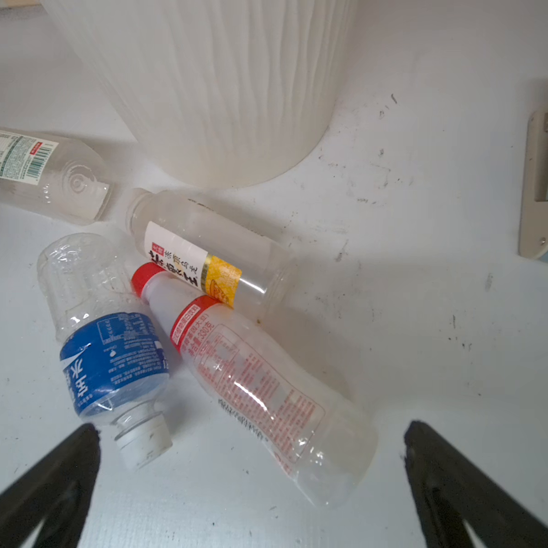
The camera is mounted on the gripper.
the white-label bottle at x=316, y=432 offset left or right: 36 millimeters right.
distance camera to the white-label bottle at x=316, y=432: 167 millimeters.
